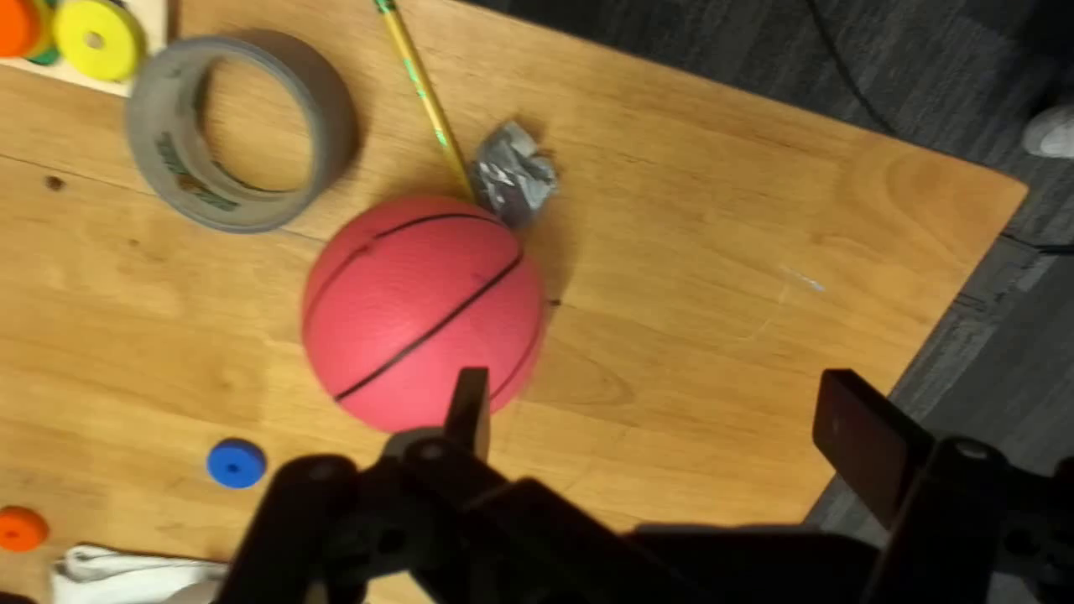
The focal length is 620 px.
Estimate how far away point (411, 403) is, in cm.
27.1
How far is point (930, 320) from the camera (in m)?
0.371
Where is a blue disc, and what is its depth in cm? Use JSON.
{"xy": [237, 458], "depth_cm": 41.9}
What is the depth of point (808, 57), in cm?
119.7
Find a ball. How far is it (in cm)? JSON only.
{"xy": [423, 303], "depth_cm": 25.9}
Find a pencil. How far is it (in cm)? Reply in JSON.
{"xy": [441, 127], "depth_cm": 32.2}
